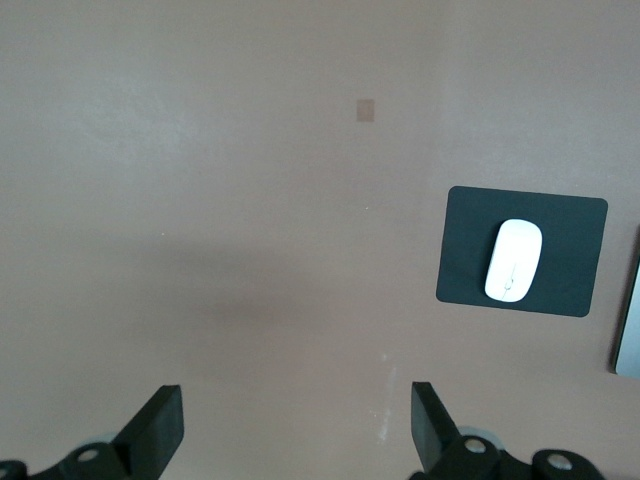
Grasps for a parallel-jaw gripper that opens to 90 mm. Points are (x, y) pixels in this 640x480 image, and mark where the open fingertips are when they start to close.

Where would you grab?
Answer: [[482, 254], [540, 266]]

